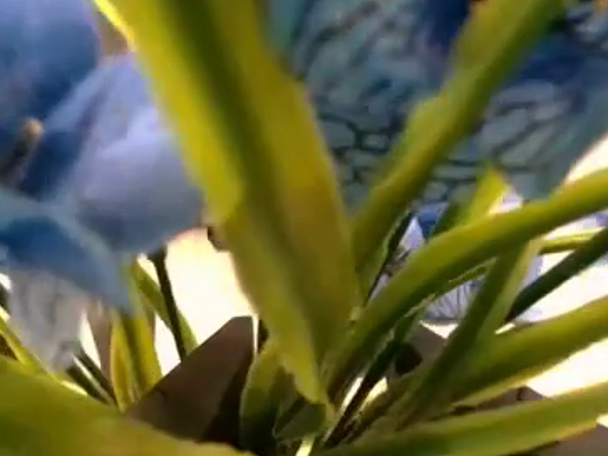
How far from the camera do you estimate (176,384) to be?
72 mm

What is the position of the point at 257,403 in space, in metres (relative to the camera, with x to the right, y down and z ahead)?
(-0.008, 0.028, 0.084)

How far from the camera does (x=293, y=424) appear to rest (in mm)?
87

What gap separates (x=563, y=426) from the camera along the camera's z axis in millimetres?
64

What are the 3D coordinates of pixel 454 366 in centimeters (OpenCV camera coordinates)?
(2.2, 2.1, 8.1)

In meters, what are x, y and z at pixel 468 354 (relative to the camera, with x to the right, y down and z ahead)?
(0.024, 0.019, 0.081)

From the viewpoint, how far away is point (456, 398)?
0.078 m

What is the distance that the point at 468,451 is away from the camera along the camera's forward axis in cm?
7.3

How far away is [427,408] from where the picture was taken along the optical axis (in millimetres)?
84

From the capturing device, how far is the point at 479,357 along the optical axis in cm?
8.0

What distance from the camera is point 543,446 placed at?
0.197 feet

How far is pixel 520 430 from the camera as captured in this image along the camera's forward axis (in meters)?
0.064
